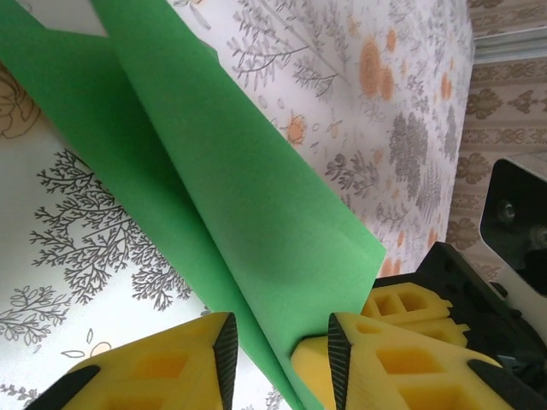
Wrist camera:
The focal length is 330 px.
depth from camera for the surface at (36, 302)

10.0 centimetres.

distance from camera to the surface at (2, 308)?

9.3 centimetres.

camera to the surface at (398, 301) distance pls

14.1 centimetres.

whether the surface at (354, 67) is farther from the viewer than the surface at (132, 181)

Yep.

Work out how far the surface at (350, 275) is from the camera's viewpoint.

11.4 centimetres.

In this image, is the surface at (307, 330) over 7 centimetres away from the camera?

Yep.

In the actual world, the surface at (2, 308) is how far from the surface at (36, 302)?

0.8 centimetres.

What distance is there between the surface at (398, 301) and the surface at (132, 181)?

11.6 centimetres.

